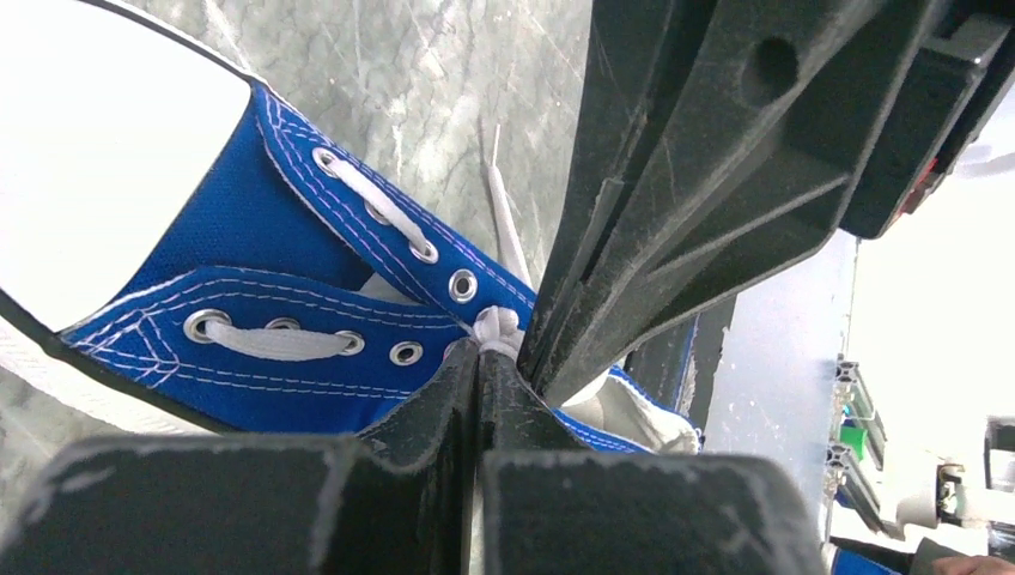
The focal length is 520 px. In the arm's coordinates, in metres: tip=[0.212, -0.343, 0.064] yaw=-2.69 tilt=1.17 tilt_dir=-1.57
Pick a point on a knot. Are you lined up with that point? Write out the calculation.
Knot: pixel (498, 334)
Spot straight below the gripper: (485, 351)
Gap right in the picture ≈ 0.004 m
Gap up in the picture ≈ 0.005 m
Picture right, in the arm's axes = (cos(yaw), sin(yaw)) = (cos(-2.69), sin(-2.69)) = (-0.900, -0.436)
Picture up, in the arm's axes = (-sin(yaw), cos(yaw)) = (0.436, -0.900)
Move = gap right × picture right + gap up × picture up = 0.004 × (-0.900, -0.436) + 0.005 × (0.436, -0.900) = (-0.001, -0.006) m
New position = tip + move = (0.212, -0.343) + (-0.001, -0.006) = (0.211, -0.349) m
Distance to move = √((-0.001)² + (-0.006)²) = 0.006 m
Lined up (within 0.02 m)? 0.006 < 0.02, so yes
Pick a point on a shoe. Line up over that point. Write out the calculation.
Shoe: pixel (241, 294)
Spot straight below the gripper: (485, 351)
Gap right in the picture ≈ -0.061 m
Gap up in the picture ≈ 0.013 m
Picture right, in the arm's axes = (cos(yaw), sin(yaw)) = (cos(-2.69), sin(-2.69)) = (-0.900, -0.436)
Picture up, in the arm's axes = (-sin(yaw), cos(yaw)) = (0.436, -0.900)
Move = gap right × picture right + gap up × picture up = -0.061 × (-0.900, -0.436) + 0.013 × (0.436, -0.900) = (0.061, 0.015) m
New position = tip + move = (0.212, -0.343) + (0.061, 0.015) = (0.273, -0.328) m
Distance to move = √(0.061² + 0.015²) = 0.063 m
Lined up before the move (within 0.02 m)? 0.063 ≥ 0.02, so no
